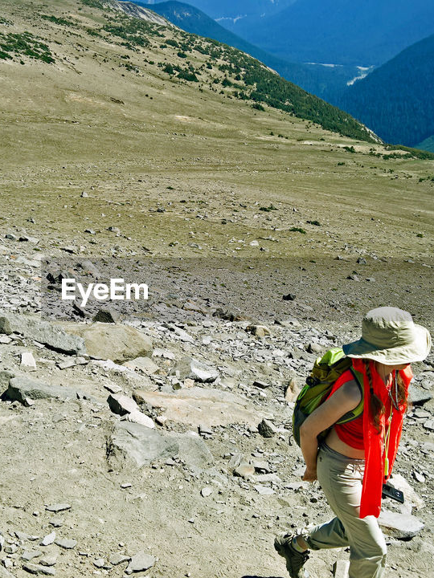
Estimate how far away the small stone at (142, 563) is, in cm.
518.8
